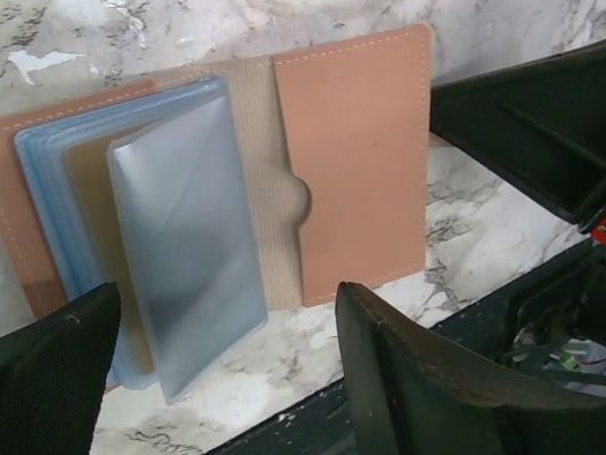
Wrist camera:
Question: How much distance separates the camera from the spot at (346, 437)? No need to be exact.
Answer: I'd say 29 cm.

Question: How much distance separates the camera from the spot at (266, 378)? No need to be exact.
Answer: I'd say 23 cm.

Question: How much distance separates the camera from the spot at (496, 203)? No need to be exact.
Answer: I'd say 31 cm.

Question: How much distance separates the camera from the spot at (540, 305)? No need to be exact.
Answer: I'd say 37 cm.

